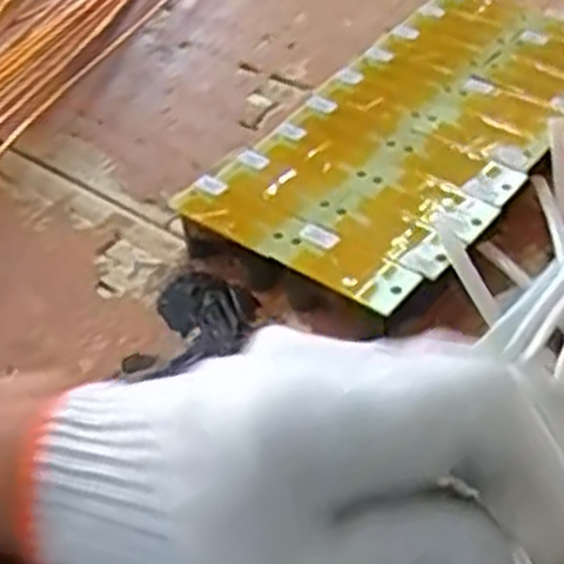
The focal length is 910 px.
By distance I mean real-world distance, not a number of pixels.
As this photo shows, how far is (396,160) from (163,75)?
0.219 m

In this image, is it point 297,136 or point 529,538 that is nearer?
point 529,538

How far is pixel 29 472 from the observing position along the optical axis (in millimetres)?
250

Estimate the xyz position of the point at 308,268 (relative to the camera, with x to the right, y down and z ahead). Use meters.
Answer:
(0.013, -0.007, 0.457)

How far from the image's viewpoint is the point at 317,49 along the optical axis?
672mm

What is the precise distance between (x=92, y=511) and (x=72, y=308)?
0.879 ft

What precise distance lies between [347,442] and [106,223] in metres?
0.342

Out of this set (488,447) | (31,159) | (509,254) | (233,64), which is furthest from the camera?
(233,64)

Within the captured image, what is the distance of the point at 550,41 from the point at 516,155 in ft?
0.421

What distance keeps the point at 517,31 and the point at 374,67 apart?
9.9 centimetres

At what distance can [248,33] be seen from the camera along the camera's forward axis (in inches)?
27.29

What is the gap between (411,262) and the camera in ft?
1.486

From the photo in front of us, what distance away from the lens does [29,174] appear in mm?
576

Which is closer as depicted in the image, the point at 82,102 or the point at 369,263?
the point at 369,263

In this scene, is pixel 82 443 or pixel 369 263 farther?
pixel 369 263

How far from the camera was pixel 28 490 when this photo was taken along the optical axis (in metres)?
0.249

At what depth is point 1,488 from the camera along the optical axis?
9.86 inches

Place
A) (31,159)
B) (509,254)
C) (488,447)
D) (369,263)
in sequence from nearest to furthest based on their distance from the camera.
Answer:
1. (488,447)
2. (369,263)
3. (509,254)
4. (31,159)

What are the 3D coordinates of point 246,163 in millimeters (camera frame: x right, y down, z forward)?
(-21, -68, 522)

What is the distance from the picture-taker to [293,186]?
503mm

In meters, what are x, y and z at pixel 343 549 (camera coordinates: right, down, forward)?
(0.015, 0.067, 0.232)

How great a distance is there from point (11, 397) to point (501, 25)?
1.478 ft

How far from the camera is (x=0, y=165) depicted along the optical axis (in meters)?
0.579
